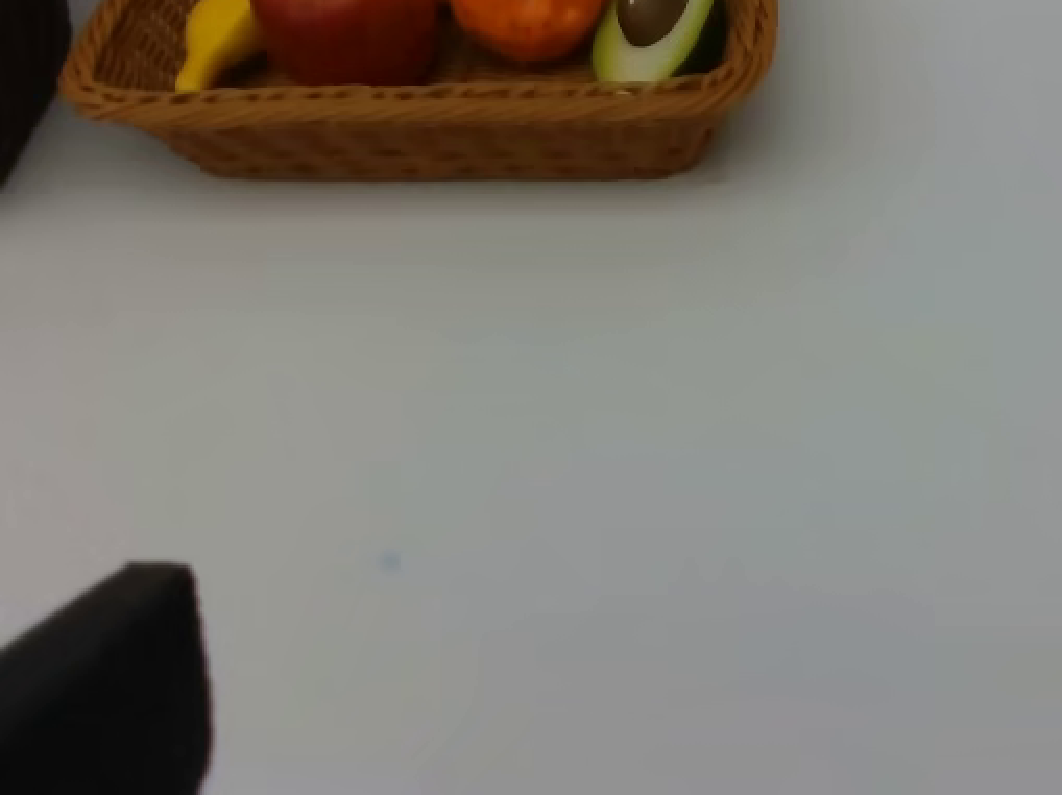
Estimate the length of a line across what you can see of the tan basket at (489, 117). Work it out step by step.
Physical size ≈ 29.1 cm
Edges: (84, 30), (775, 9)
Size in pixels = √((775 - 84)² + (30 - 9)²) = 691 px
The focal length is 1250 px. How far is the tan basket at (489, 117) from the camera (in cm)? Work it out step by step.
Distance from the camera = focal length × physical size / size in pixels = 1250 × 29.1 / 691 = 52.6 cm
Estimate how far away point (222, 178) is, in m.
0.573
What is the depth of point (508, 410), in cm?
47.2
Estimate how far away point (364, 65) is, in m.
0.550
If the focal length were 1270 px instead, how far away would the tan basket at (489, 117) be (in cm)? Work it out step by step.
Distance from the camera = focal length × physical size / size in pixels = 1270 × 29.1 / 691 = 53.5 cm
